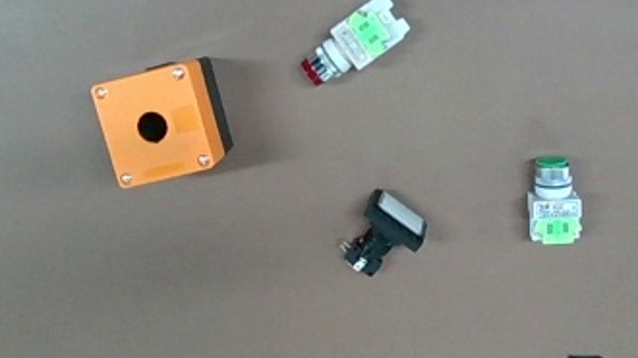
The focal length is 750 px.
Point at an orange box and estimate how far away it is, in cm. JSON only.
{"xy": [161, 115], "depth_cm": 52.6}
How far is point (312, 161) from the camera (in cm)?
59.3
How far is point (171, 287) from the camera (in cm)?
61.0
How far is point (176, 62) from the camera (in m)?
0.528
